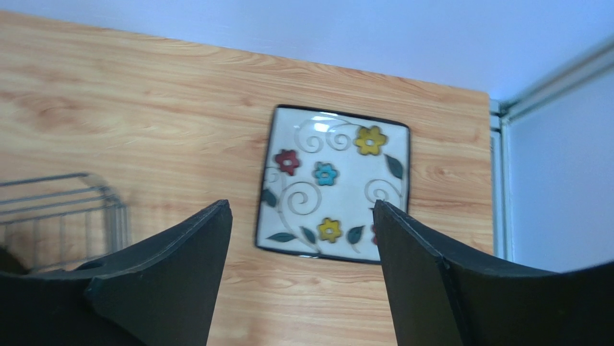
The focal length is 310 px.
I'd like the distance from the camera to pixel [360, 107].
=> Roughly 49.3 cm from the viewpoint.
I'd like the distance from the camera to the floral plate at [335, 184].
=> Roughly 44.8 cm from the viewpoint.
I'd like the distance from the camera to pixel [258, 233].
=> Roughly 41.5 cm from the viewpoint.
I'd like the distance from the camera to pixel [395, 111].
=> Roughly 49.7 cm from the viewpoint.
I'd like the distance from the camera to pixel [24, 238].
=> Roughly 39.8 cm from the viewpoint.
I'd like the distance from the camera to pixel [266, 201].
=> Roughly 42.6 cm from the viewpoint.
